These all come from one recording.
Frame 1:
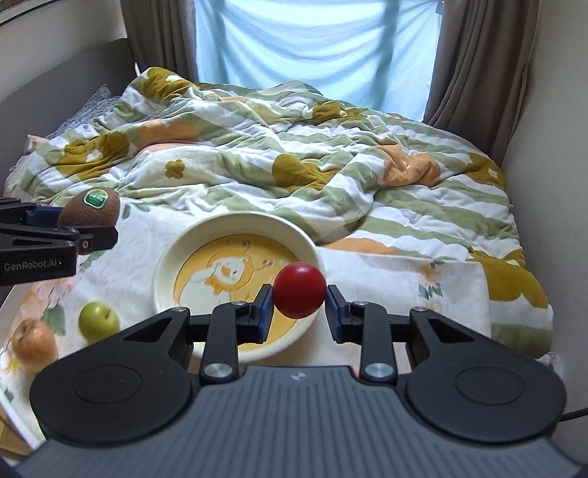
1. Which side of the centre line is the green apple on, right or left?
left
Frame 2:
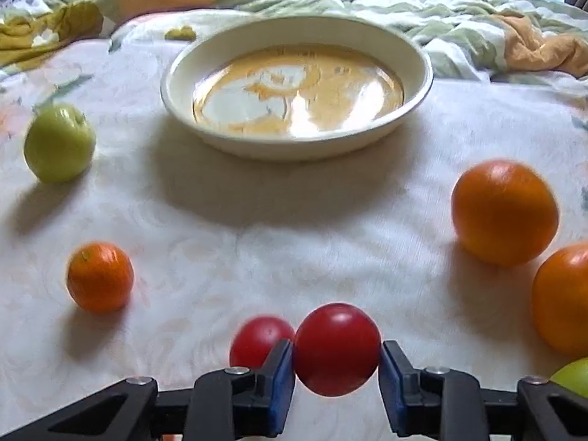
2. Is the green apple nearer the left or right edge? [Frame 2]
left
